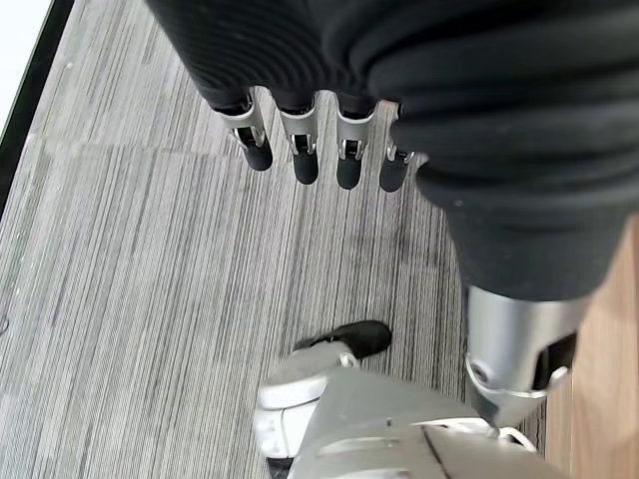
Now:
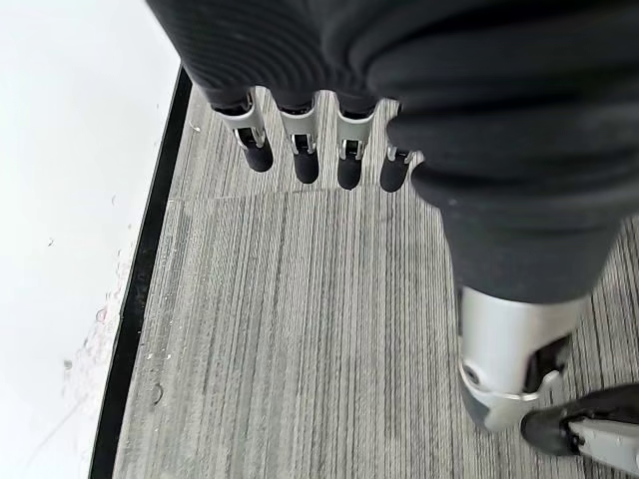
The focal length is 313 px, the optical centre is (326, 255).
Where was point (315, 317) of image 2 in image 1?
[169, 267]
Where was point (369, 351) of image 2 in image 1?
[211, 296]
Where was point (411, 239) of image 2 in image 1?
[260, 209]
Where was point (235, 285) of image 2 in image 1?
[93, 230]
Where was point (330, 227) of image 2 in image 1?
[194, 188]
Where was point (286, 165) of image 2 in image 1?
[159, 122]
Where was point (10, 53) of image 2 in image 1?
out of view
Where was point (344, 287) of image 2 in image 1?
[198, 243]
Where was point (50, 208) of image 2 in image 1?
out of view
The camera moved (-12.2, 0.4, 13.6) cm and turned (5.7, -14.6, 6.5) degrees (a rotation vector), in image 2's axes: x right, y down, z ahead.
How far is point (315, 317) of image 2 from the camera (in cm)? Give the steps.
In image 1: (169, 267)
Lens distortion: small
With the camera's turn undone = (169, 267) rotated by (-5.7, 14.6, -6.5) degrees = (262, 308)
Shift in x = 262 - 315 = -53 px
Pixels from centre = 262 - 326 = -64 px
Depth = (focal length * move right - pixels from centre * move ahead) / shift = (313 * (-12.2) - (-64) * 13.6) / (-53) = (-3818.6 - (-870.4)) / (-53) = -2948.2 / (-53) = 55.6 cm
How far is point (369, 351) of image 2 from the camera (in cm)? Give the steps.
In image 1: (211, 296)
Lens distortion: small
With the camera's turn undone = (211, 296) rotated by (-5.7, 14.6, -6.5) degrees = (301, 333)
Shift in x = 301 - 369 = -68 px
Pixels from centre = 301 - 326 = -25 px
Depth = (focal length * move right - pixels from centre * move ahead) / shift = (313 * (-12.2) - (-25) * 13.6) / (-68) = (-3818.6 - (-340)) / (-68) = -3478.6 / (-68) = 51.2 cm
